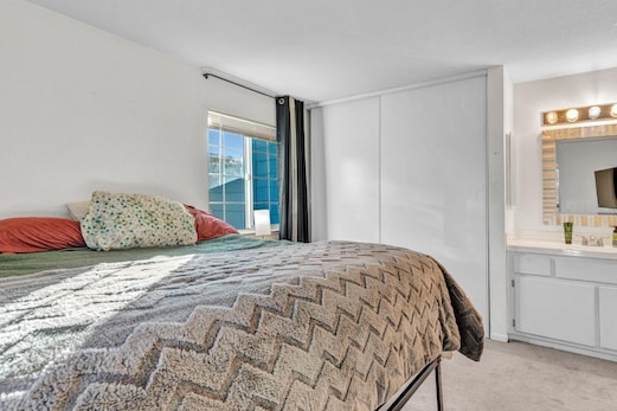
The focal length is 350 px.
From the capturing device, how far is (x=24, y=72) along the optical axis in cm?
207

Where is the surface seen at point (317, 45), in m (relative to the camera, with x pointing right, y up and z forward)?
(0.07, 1.18, 2.58)

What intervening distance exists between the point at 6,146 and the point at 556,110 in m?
4.22

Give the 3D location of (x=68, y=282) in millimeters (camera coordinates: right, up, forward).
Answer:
(-715, -229, 1043)

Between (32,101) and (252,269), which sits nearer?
(252,269)

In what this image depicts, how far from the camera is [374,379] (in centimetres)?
106

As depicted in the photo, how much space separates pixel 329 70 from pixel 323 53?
1.18 ft

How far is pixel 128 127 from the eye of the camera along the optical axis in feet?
8.33

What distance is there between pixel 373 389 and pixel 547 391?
1.80m

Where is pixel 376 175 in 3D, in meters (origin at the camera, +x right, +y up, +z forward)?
(0.73, 0.32, 3.73)

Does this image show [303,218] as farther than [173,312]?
Yes

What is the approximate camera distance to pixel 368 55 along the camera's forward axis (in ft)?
9.03

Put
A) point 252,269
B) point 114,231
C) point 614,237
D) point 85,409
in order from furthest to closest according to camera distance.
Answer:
point 614,237 > point 114,231 > point 252,269 > point 85,409

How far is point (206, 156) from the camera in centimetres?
312

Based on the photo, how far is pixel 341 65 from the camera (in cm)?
297

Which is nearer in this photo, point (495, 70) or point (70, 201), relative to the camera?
point (70, 201)

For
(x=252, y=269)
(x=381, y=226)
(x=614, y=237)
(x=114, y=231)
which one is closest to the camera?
(x=252, y=269)

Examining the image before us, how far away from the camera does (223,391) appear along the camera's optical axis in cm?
65

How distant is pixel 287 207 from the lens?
377 centimetres

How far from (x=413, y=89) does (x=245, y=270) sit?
2978 millimetres

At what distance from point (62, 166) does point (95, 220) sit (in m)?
0.58

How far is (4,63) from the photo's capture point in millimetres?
1991

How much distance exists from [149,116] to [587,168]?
3.77 m
